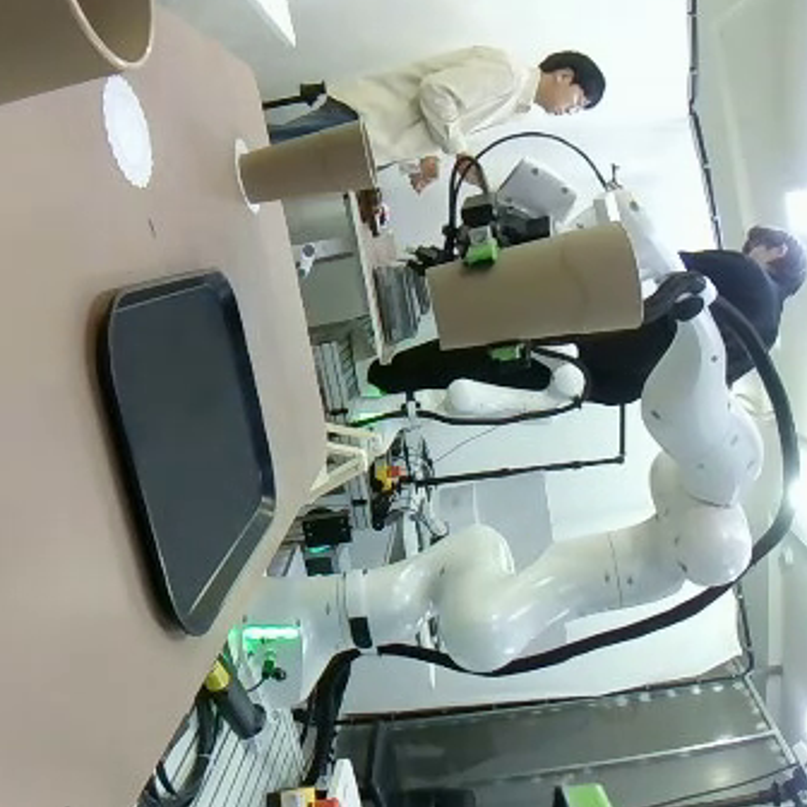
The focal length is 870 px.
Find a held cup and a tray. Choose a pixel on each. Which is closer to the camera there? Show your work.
Held cup: at (544, 289), depth ≈ 63.8 cm
Tray: at (183, 438), depth ≈ 74.2 cm
Compare the depths: 63.8 < 74.2
Closer: held cup
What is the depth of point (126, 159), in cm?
66.8
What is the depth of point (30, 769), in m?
0.408
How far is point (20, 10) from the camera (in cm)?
20.2
